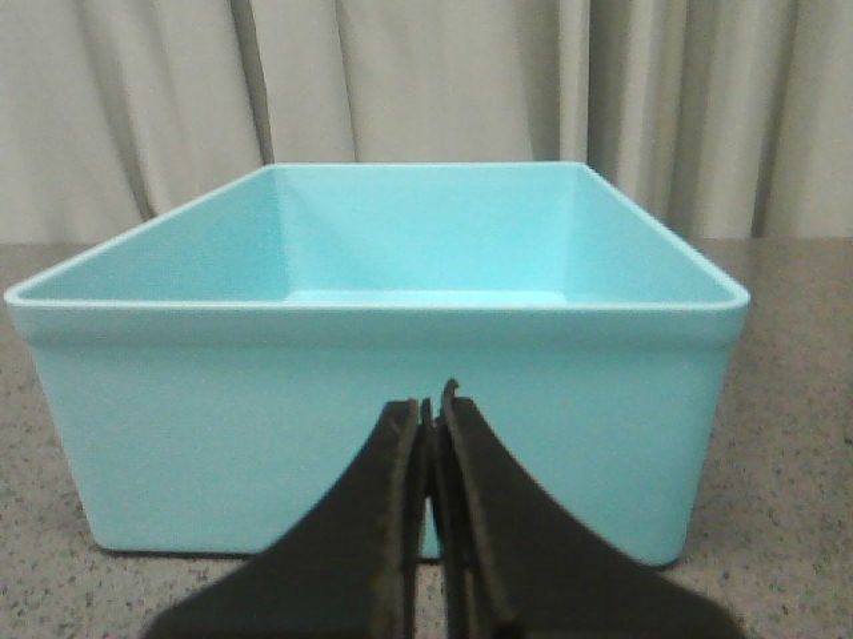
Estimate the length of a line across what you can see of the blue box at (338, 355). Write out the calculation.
Real size ≈ 22.1 cm
Edges: (31, 348), (725, 366)
Size in the image = √((725 - 31)² + (366 - 348)²) = 694 px
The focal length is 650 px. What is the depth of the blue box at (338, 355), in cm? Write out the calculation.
Depth = focal length · real size / size in the image = 650 · 22.1 / 694 = 20.7 cm
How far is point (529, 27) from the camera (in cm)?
62.7
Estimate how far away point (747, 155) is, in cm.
66.1
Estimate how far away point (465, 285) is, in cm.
52.1
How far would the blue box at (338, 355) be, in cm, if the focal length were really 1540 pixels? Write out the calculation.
Depth = focal length · real size / size in the image = 1540 · 22.1 / 694 = 49.0 cm
